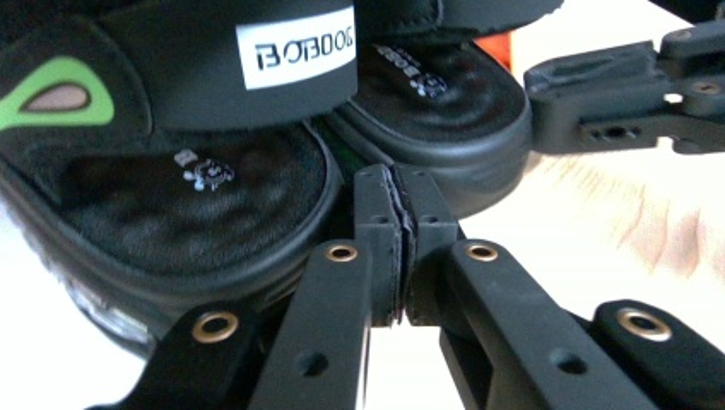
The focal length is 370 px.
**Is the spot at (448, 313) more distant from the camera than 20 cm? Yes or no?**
no

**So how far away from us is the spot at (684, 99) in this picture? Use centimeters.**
10.7 cm, roughly.

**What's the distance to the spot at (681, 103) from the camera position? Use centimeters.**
Somewhere near 10.8 cm.

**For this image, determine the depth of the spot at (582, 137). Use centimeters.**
12.7 cm or so.

